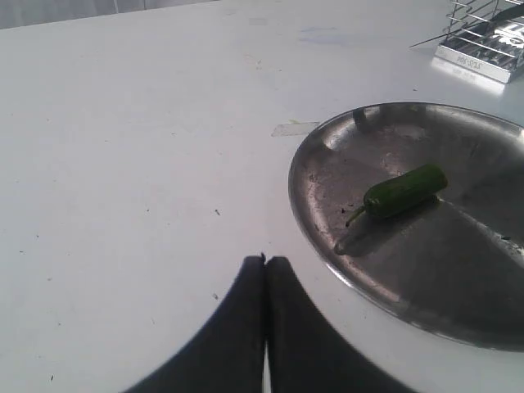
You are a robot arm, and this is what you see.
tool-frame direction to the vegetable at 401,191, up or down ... Down
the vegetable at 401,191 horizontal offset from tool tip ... Right: 10.2cm
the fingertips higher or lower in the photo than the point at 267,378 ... Higher
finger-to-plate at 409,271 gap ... 17.6cm
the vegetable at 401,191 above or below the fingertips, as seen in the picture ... Above
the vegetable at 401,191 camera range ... 29.8cm
